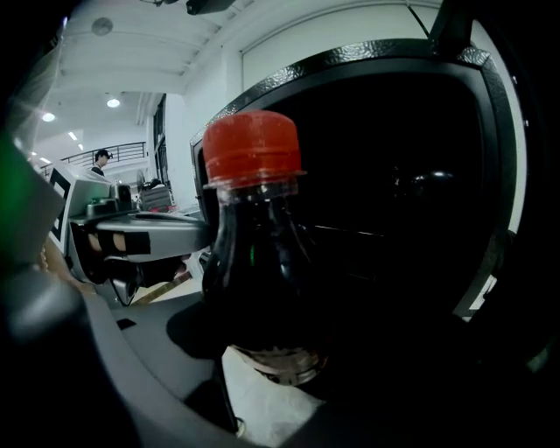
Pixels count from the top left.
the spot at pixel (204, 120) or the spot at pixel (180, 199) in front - the spot at pixel (204, 120)
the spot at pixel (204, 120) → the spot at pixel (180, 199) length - 159 cm
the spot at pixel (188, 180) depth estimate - 177 cm
